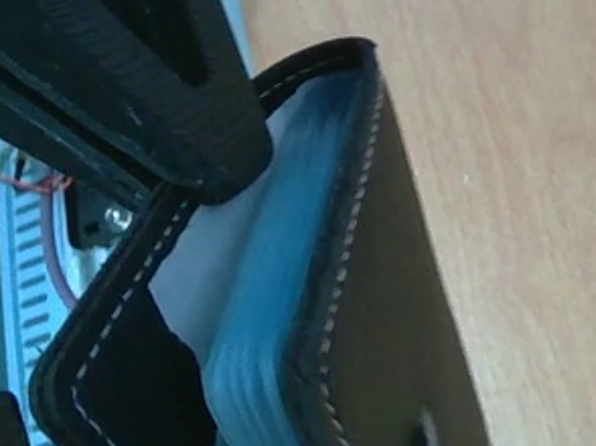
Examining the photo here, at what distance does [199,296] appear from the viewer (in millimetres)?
98

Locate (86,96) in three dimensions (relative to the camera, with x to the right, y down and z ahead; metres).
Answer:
(-0.026, -0.016, 0.100)

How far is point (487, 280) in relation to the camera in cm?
35.4

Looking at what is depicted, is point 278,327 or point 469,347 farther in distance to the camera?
point 469,347

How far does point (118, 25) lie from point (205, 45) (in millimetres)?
17

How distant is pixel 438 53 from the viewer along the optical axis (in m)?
0.39

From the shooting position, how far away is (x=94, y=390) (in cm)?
8.8

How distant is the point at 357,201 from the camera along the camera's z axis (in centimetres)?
9.7

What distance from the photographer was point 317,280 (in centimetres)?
8.7

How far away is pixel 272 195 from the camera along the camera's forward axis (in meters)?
0.11

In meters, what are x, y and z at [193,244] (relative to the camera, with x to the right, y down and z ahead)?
(-0.013, 0.003, 0.104)

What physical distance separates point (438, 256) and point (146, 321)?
28.2 cm

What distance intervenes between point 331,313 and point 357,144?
0.03 meters

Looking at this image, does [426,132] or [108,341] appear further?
[426,132]

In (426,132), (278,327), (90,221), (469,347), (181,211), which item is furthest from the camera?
(90,221)

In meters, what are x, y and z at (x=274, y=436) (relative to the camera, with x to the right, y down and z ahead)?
(-0.002, 0.021, 0.083)

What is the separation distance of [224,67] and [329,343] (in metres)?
0.05

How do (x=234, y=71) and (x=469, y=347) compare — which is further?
(x=469, y=347)

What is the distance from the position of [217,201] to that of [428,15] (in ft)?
1.02

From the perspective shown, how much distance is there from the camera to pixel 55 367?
86 mm

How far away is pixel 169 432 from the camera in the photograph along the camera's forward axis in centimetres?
9.4

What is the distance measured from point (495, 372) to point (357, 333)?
0.27m

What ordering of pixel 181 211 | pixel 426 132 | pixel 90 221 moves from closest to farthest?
pixel 181 211, pixel 426 132, pixel 90 221
